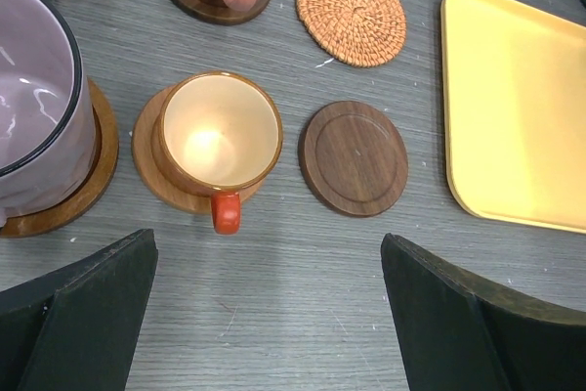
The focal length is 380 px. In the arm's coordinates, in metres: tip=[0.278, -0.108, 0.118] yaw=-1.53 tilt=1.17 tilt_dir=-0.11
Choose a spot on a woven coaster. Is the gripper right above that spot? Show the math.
Woven coaster: at (350, 9)
Going straight down, the gripper lands at: (215, 261)
Offset right in the picture: about 0.097 m
Offset up in the picture: about 0.205 m
Picture right, in the arm's axes = (cos(yaw), sin(yaw)) = (cos(-1.53), sin(-1.53)) = (0.041, -0.999)
Picture up, in the arm's axes = (-sin(yaw), cos(yaw)) = (0.999, 0.041)
Move = offset right * picture right + offset up * picture up = 0.097 * (0.041, -0.999) + 0.205 * (0.999, 0.041) = (0.209, -0.088) m
New position = tip + move = (0.278, -0.108) + (0.209, -0.088) = (0.487, -0.196) m
Distance to move = sqrt(0.209^2 + (-0.088)^2) = 0.227 m
Lined up (within 0.02 m)? 0.227 >= 0.02, so no
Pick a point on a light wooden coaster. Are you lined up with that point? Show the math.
Light wooden coaster: at (186, 201)
Going straight down, the gripper lands at: (215, 261)
Offset right in the picture: about -0.022 m
Offset up in the picture: about 0.035 m
Picture right, in the arm's axes = (cos(yaw), sin(yaw)) = (cos(-1.53), sin(-1.53)) = (0.041, -0.999)
Picture up, in the arm's axes = (-sin(yaw), cos(yaw)) = (0.999, 0.041)
Move = offset right * picture right + offset up * picture up = -0.022 * (0.041, -0.999) + 0.035 * (0.999, 0.041) = (0.034, 0.023) m
New position = tip + move = (0.278, -0.108) + (0.034, 0.023) = (0.312, -0.085) m
Distance to move = sqrt(0.034^2 + 0.023^2) = 0.041 m
Lined up (within 0.02 m)? 0.041 >= 0.02, so no
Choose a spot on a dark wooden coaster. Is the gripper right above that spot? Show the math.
Dark wooden coaster: at (353, 151)
Going straight down, the gripper lands at: (215, 261)
Offset right in the picture: about 0.096 m
Offset up in the picture: about 0.083 m
Picture right, in the arm's axes = (cos(yaw), sin(yaw)) = (cos(-1.53), sin(-1.53)) = (0.041, -0.999)
Picture up, in the arm's axes = (-sin(yaw), cos(yaw)) = (0.999, 0.041)
Move = offset right * picture right + offset up * picture up = 0.096 * (0.041, -0.999) + 0.083 * (0.999, 0.041) = (0.087, -0.093) m
New position = tip + move = (0.278, -0.108) + (0.087, -0.093) = (0.365, -0.201) m
Distance to move = sqrt(0.087^2 + (-0.093)^2) = 0.127 m
Lined up (within 0.02 m)? 0.127 >= 0.02, so no
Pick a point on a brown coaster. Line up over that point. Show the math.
Brown coaster: at (200, 4)
Going straight down, the gripper lands at: (215, 261)
Offset right in the picture: about -0.022 m
Offset up in the picture: about 0.176 m
Picture right, in the arm's axes = (cos(yaw), sin(yaw)) = (cos(-1.53), sin(-1.53)) = (0.041, -0.999)
Picture up, in the arm's axes = (-sin(yaw), cos(yaw)) = (0.999, 0.041)
Move = offset right * picture right + offset up * picture up = -0.022 * (0.041, -0.999) + 0.176 * (0.999, 0.041) = (0.175, 0.029) m
New position = tip + move = (0.278, -0.108) + (0.175, 0.029) = (0.453, -0.079) m
Distance to move = sqrt(0.175^2 + 0.029^2) = 0.177 m
Lined up before the move (within 0.02 m)? 0.177 >= 0.02, so no
